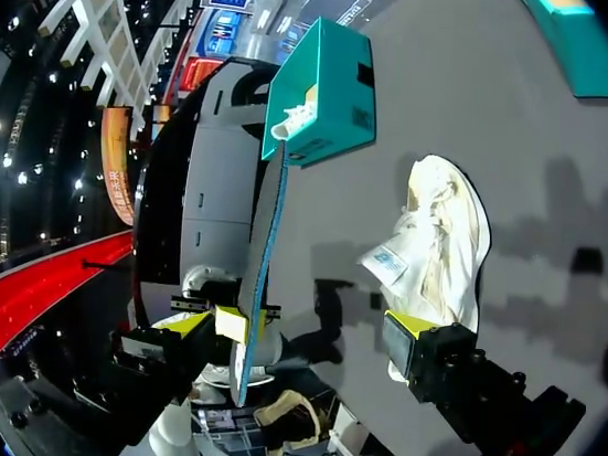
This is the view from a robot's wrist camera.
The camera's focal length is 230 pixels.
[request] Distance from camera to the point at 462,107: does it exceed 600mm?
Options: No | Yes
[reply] No
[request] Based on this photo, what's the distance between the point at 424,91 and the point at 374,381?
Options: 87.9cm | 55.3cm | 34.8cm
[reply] 55.3cm
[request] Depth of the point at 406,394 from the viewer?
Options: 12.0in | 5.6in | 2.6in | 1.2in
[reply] 12.0in
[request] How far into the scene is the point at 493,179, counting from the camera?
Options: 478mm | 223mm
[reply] 223mm
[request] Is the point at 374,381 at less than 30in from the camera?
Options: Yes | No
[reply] Yes
